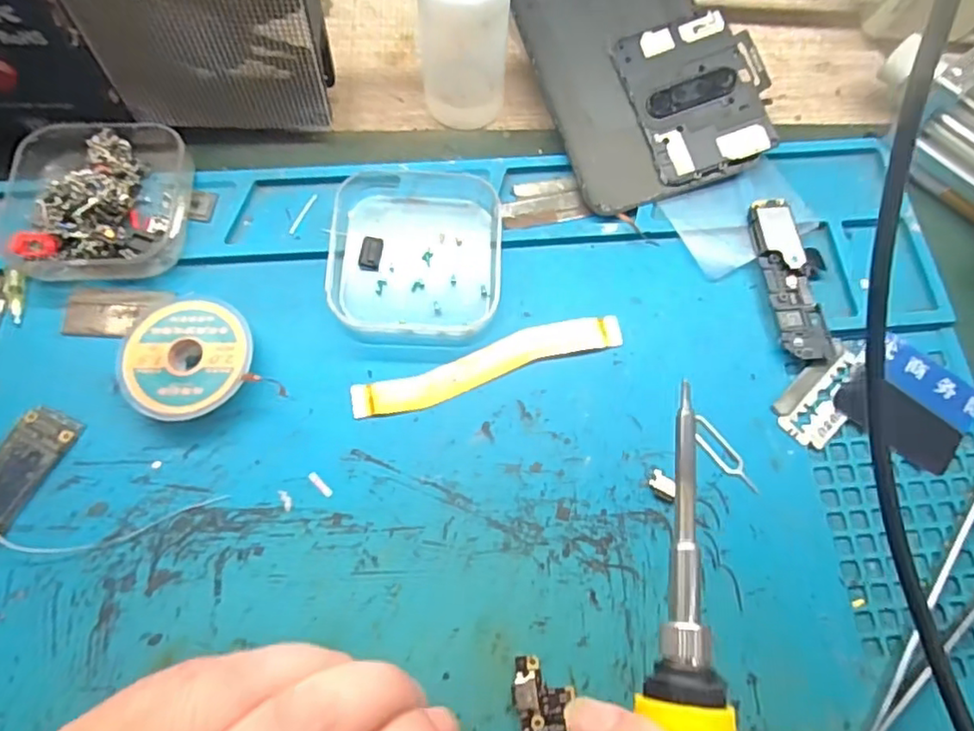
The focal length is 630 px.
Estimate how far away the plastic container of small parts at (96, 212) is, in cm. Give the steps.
Edges: (0, 202), (190, 202)
Real size ≈ 7.3 cm
Apparent size = 190 − 0 = 190 px
Distance from the camera = focal length × real size / apparent size = 630 × 7.3 / 190 = 24.2 cm
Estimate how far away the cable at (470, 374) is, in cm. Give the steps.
Edges: (351, 409), (617, 323)
Real size ≈ 10.3 cm
Apparent size = √((617 − 351)² + (409 − 323)²) = 280 px
Distance from the camera = focal length × real size / apparent size = 630 × 10.3 / 280 = 23.2 cm
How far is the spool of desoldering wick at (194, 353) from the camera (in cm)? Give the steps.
Edges: (118, 360), (252, 360)
Real size ≈ 4.8 cm
Apparent size = 252 − 118 = 134 px
Distance from the camera = focal length × real size / apparent size = 630 × 4.8 / 134 = 22.6 cm
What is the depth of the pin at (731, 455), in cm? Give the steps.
Edges: (697, 425), (757, 492)
Real size ≈ 3.2 cm
Apparent size = √((757 − 697)² + (492 − 425)²) = 90 px
Distance from the camera = focal length × real size / apparent size = 630 × 3.2 / 90 = 22.4 cm
